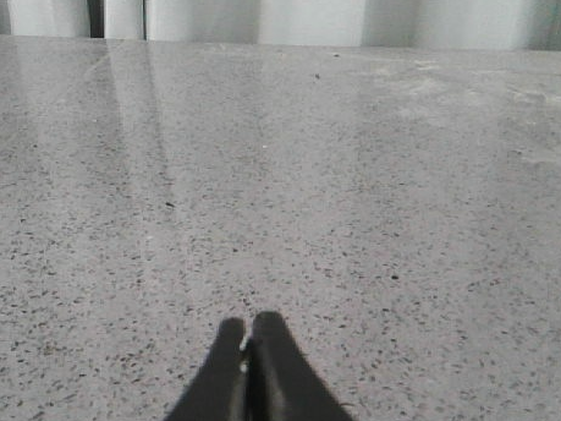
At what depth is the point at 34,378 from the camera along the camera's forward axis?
212 millimetres

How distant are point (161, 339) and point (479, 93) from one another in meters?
0.379

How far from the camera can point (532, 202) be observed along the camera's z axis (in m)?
0.343

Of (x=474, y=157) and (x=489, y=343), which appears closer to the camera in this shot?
(x=489, y=343)

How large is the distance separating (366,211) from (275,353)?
0.776ft

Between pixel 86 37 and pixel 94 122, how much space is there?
265 millimetres

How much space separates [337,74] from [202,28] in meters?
0.177

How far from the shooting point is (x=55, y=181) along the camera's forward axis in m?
0.345

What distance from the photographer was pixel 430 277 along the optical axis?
0.276 m

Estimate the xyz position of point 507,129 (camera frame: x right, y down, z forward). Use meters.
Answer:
(0.161, -0.058, 0.439)

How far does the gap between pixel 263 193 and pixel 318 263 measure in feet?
0.241

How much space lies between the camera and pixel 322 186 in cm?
35.1

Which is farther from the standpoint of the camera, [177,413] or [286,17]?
[286,17]

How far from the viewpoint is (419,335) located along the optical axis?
24.1 cm

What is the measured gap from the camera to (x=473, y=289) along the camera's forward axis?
26.9 centimetres

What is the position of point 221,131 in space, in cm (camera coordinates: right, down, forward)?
(-4.1, -5.6, 42.2)

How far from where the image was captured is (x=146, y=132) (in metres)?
0.415

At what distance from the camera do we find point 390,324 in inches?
9.69

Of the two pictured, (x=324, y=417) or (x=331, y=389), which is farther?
(x=331, y=389)

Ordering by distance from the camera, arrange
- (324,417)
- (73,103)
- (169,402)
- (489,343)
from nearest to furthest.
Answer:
(324,417)
(169,402)
(489,343)
(73,103)

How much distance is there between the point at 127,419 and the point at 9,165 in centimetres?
22.1

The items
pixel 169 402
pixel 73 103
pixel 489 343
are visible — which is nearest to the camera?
pixel 169 402

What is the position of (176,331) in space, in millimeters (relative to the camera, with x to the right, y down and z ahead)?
(-41, 47, 237)
